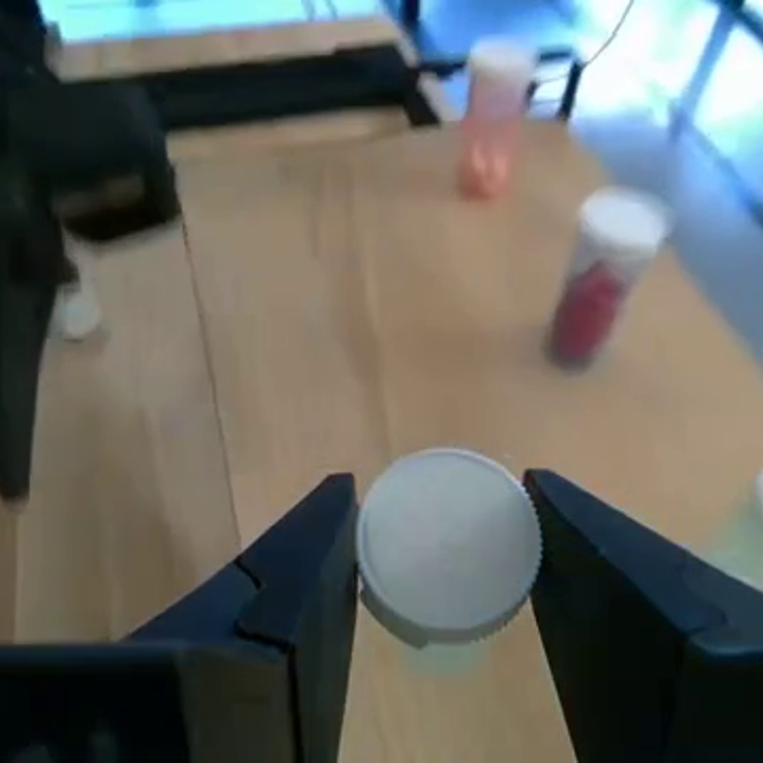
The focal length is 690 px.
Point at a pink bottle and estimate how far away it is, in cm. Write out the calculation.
Position in the image: (503, 60)
Endpoints: (465, 116), (522, 121)
Size in the image = sqrt((522 - 465)^2 + (121 - 116)^2) = 57 px
Real size ≈ 2.4 cm
Distance from the camera = focal length * real size / size in the image = 690 * 2.4 / 57 = 29.1 cm
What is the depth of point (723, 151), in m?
2.081
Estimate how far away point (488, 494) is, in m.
0.094
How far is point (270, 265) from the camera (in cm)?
27.5
